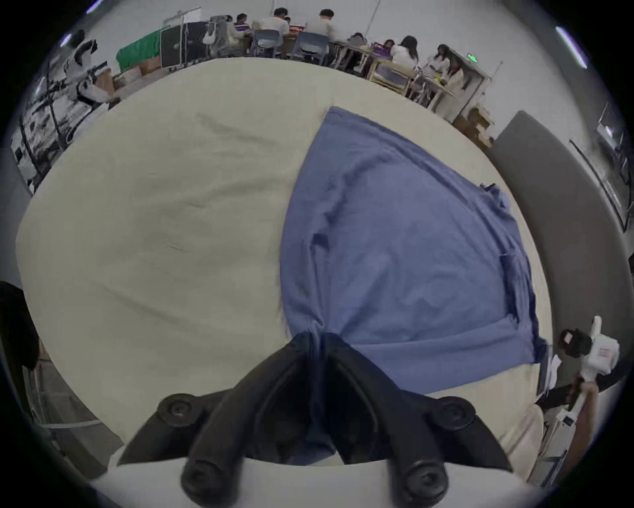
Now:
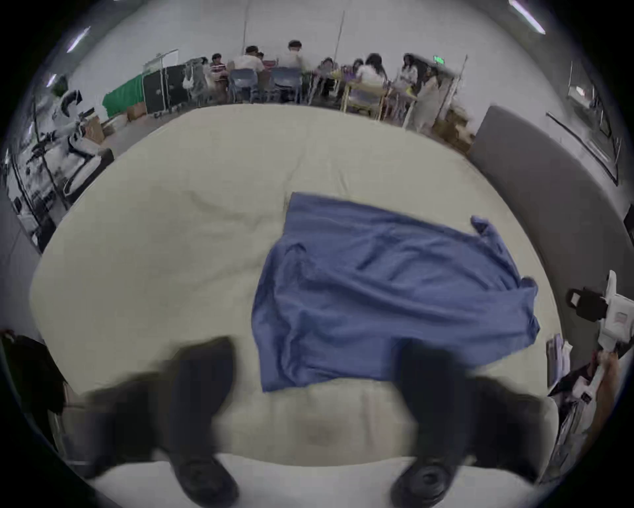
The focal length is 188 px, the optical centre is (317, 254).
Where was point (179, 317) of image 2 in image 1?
[179, 230]
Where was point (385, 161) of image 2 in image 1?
[413, 129]
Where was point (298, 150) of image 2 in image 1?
[328, 99]
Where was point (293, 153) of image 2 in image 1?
[323, 100]
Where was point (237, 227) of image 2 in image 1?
[262, 148]
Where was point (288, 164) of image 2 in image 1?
[318, 107]
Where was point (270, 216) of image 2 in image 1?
[300, 144]
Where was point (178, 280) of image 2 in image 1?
[186, 192]
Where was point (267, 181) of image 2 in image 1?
[297, 117]
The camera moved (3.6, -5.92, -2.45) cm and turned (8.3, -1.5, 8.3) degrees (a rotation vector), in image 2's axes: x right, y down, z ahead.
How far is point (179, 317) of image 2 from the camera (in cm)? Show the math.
Match in image 1: (179, 230)
Lens distortion: too large to triangulate
Depth ≈ 18.3 cm
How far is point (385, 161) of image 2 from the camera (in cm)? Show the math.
Match in image 1: (413, 129)
Lens distortion: too large to triangulate
Depth ≈ 47.1 cm
